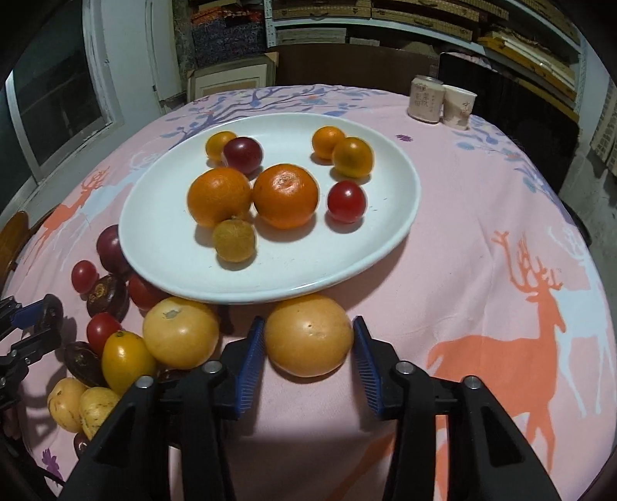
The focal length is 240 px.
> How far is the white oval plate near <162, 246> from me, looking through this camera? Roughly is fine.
It's about 15 centimeters away.
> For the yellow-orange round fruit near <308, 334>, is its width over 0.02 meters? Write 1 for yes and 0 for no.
1
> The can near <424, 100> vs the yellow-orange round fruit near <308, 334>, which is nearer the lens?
The yellow-orange round fruit is closest.
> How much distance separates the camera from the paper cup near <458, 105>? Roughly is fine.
That's 30 centimeters.
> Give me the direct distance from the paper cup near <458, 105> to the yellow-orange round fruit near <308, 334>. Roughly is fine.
roughly 47 centimeters
